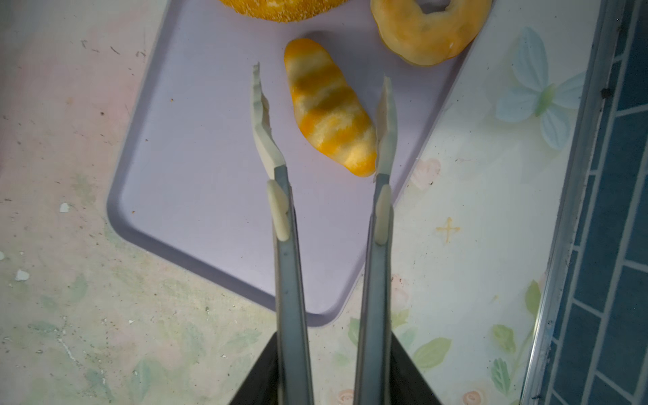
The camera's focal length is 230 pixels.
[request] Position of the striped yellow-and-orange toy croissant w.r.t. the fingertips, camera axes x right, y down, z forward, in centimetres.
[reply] (0.1, -13.2, 10.0)
